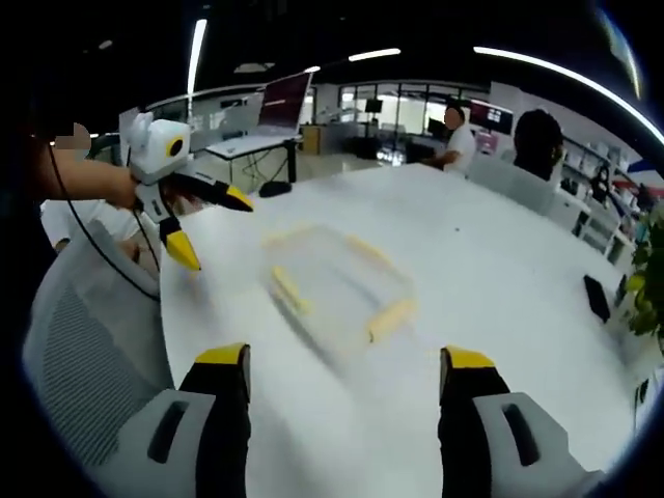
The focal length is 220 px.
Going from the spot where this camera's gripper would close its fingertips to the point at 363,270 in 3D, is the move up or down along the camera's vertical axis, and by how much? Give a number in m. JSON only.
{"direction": "up", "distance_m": 0.028}

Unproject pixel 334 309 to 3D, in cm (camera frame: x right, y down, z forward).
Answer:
(-0.8, 7.3, 27.3)

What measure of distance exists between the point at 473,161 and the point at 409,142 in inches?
161.75

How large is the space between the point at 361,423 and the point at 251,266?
28.0 centimetres

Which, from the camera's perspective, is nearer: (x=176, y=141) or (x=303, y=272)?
(x=176, y=141)

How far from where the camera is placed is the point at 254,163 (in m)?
0.947

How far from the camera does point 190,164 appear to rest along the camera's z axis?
0.235 meters

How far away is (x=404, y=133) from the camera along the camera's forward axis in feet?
14.944

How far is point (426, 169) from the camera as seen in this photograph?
97.9 centimetres

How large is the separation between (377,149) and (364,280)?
16.920ft

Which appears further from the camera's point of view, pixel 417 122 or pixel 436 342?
pixel 417 122

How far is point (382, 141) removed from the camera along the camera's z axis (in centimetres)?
477.7

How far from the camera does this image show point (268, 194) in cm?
58.4

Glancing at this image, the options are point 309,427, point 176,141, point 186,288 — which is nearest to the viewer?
point 309,427

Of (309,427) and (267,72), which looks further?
(267,72)

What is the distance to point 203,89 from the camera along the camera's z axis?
3760mm

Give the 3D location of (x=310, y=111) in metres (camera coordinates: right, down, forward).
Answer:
(-0.810, -3.765, 4.962)

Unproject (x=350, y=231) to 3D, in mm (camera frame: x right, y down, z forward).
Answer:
(18, -41, 436)

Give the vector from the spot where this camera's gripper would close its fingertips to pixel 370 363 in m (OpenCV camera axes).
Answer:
(0.020, 0.063, 0.084)

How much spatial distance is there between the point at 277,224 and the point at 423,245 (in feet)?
0.991

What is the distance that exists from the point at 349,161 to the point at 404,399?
457.0 cm

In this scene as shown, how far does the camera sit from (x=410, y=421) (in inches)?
6.11

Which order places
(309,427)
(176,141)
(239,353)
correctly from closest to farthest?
(239,353)
(309,427)
(176,141)

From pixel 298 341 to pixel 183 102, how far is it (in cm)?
681.5

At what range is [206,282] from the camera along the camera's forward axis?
0.300 m

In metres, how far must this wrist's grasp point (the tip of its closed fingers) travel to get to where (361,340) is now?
0.118

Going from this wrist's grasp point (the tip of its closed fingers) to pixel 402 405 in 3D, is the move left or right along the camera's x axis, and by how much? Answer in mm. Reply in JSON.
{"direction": "right", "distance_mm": 48}
